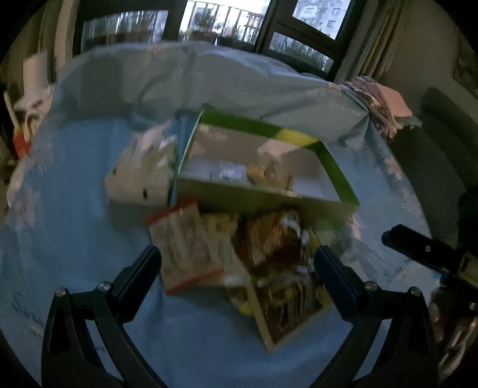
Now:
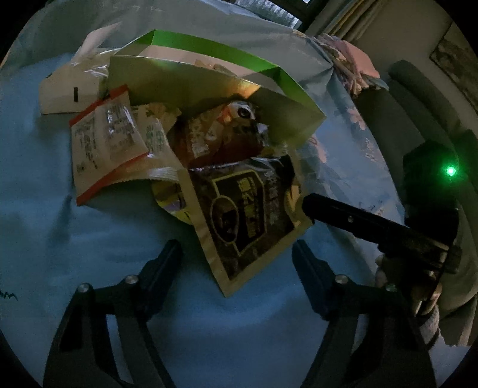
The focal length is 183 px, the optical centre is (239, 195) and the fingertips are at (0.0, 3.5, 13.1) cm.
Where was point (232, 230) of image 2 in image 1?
[278, 318]
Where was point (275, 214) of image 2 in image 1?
[309, 300]
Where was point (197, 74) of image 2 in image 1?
[254, 193]
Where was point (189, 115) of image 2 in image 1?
[247, 218]
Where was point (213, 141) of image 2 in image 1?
[268, 252]
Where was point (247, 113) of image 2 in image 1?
[294, 231]
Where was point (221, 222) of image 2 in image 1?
[271, 314]
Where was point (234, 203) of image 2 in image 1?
[281, 303]
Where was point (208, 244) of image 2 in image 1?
[263, 327]
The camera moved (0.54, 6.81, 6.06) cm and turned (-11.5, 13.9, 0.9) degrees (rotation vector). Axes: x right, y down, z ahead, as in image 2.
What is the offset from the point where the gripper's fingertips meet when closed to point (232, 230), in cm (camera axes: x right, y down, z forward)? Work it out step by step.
Match in image 1: (278, 318)
Lens distortion: too large to triangulate
Depth ≈ 12.0 cm
Right of the camera = (x − centre x) × depth ÷ focal length = (232 − 239) × 12.0 ÷ 183 = -0.5 cm
Down from the camera = (y − centre y) × depth ÷ focal length = (230 − 195) × 12.0 ÷ 183 = 2.3 cm
From the fingertips = (right, down, depth) − fingertips = (-0.5, 2.3, 12.0) − (0.0, 3.5, 13.1) = (-0.5, -1.2, -1.1) cm
Between the fingers? maybe
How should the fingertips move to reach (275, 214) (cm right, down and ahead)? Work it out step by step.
Match in image 1: (309, 300)
Lens distortion: too large to triangulate
Depth ≈ 14.5 cm
Right of the camera = (x − centre x) × depth ÷ focal length = (275 − 239) × 14.5 ÷ 183 = 2.9 cm
Down from the camera = (y − centre y) × depth ÷ focal length = (214 − 195) × 14.5 ÷ 183 = 1.5 cm
From the fingertips = (right, down, depth) − fingertips = (2.9, 1.5, 14.5) − (0.0, 3.5, 13.1) = (2.9, -2.0, 1.4) cm
Between the fingers? no
